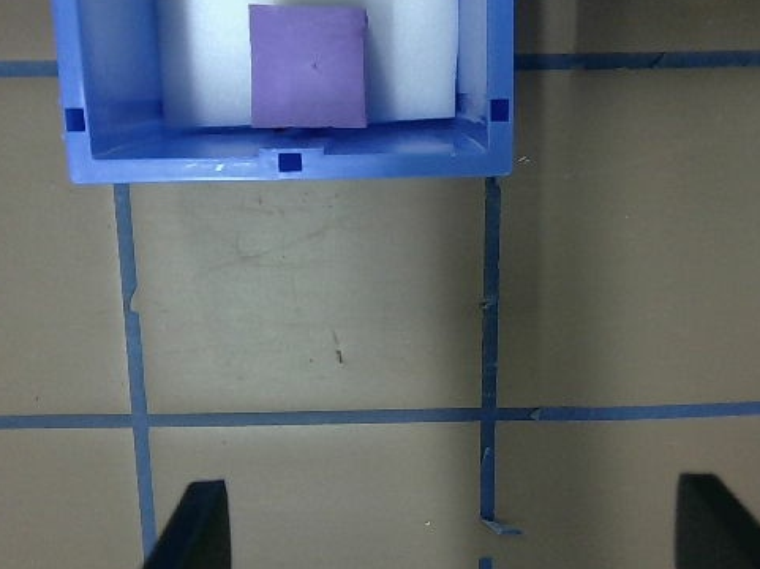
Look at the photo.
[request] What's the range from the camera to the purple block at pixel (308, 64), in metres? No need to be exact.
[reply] 0.39 m
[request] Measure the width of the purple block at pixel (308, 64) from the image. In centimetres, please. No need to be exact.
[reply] 6 cm
